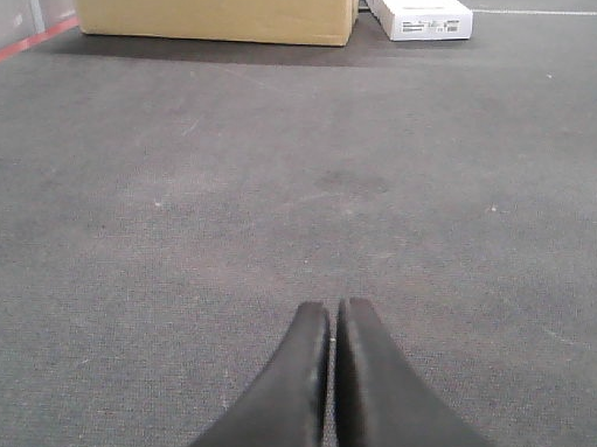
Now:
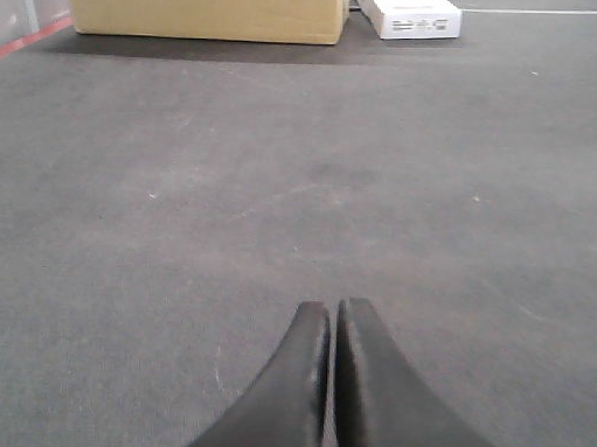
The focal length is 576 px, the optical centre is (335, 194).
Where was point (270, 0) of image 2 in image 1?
[278, 1]
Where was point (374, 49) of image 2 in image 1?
[384, 51]
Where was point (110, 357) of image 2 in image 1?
[112, 380]
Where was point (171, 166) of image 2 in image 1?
[177, 172]
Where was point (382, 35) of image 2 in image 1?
[392, 36]
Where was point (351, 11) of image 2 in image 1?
[360, 11]
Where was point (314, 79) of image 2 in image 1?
[324, 82]
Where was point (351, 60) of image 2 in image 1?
[360, 62]
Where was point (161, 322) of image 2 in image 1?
[166, 341]
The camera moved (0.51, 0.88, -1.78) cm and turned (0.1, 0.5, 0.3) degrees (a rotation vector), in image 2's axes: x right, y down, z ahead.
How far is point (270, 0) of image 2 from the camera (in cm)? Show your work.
Same point in image 1: (278, 1)
Lens distortion: small
With the camera's turn undone = (278, 1) rotated by (-0.1, -0.5, -0.3) degrees = (272, 2)
Parallax in x = 272 - 270 = 2 px, too small to triangulate
Depth ≈ 95.3 cm
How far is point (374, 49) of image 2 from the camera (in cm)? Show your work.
Same point in image 1: (384, 51)
Lens distortion: small
With the camera's turn undone = (384, 51) rotated by (-0.1, -0.5, -0.3) degrees = (378, 52)
Parallax in x = 378 - 374 = 4 px, too small to triangulate
Depth ≈ 96.5 cm
